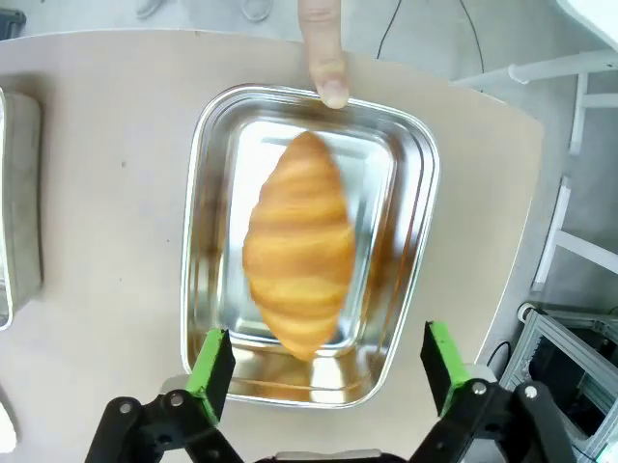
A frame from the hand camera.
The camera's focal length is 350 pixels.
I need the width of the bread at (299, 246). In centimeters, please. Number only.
6.3
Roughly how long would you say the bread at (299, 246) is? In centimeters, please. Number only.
11.9
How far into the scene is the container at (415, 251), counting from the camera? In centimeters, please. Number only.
18.1
